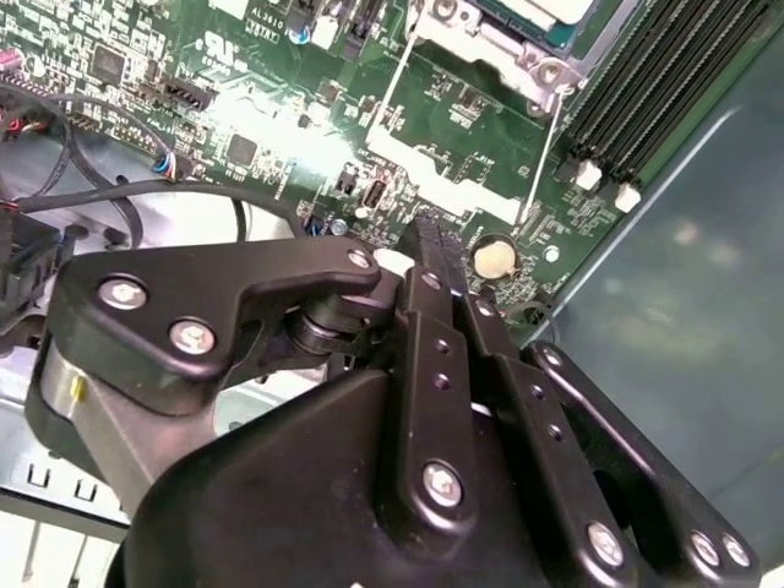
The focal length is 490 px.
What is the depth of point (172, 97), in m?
0.191
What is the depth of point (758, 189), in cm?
16.4
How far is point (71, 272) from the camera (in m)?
0.069
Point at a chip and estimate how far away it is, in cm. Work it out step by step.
Location: (107, 66)
Edges: (102, 82), (112, 51)
Span in the image = sqrt((112 - 102)^2 + (82 - 51)^2) = 33 px
True span: about 1.3 cm
Distance = focal length * true span / span in the image = 490 * 1.3 / 33 = 19.3 cm
